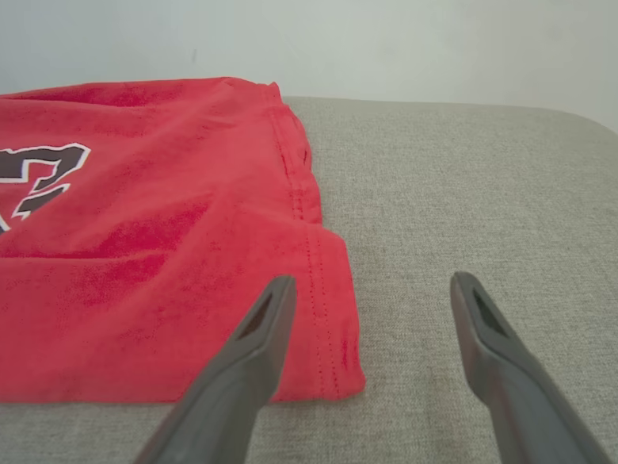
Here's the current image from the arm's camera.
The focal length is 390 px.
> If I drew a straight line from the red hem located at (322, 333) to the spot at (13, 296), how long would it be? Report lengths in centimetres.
Estimated: 12.1cm.
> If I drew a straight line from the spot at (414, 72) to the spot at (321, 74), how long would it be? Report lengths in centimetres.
Estimated: 12.9cm.
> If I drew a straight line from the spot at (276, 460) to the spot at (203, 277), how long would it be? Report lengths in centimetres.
Estimated: 7.6cm.
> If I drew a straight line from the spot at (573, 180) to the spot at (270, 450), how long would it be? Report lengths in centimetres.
Estimated: 26.6cm.
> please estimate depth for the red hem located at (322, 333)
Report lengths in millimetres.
Looks like 146mm.
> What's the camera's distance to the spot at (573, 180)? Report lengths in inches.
Its depth is about 10.0in.
